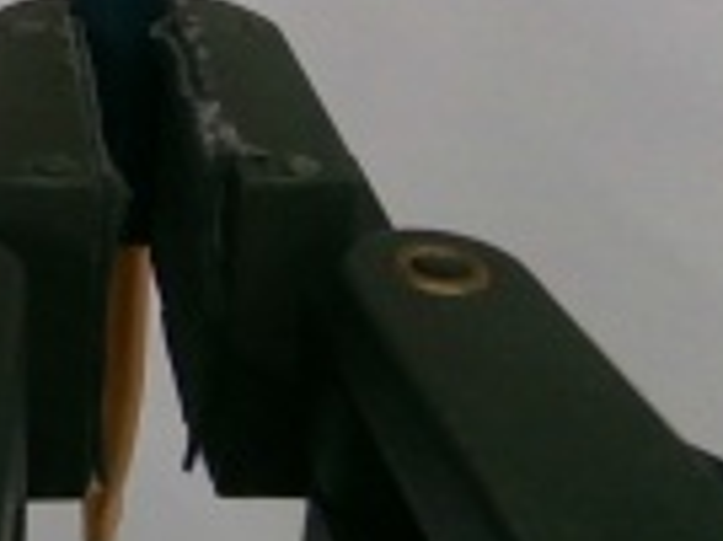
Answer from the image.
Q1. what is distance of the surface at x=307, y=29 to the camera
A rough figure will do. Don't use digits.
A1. one hundred ninety-six millimetres

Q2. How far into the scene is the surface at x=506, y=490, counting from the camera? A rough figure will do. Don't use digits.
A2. sixty-three millimetres

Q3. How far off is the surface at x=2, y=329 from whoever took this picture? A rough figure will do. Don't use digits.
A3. sixty-eight millimetres

